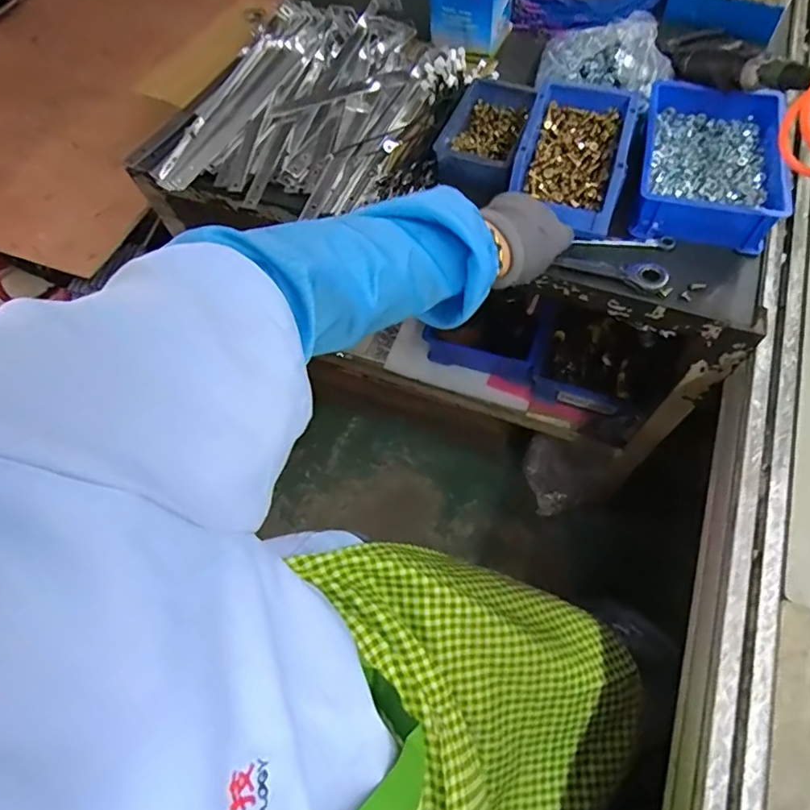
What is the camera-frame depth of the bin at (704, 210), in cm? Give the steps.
Edge pixels: (710, 89), (710, 245)
Actual size parallel to the image plane ≈ 18.1 cm
Size in the image = 245 - 89 = 156 px
Focal length ≈ 530 px
Depth = focal length · actual size / size in the image = 530 · 18.1 / 156 = 61.5 cm
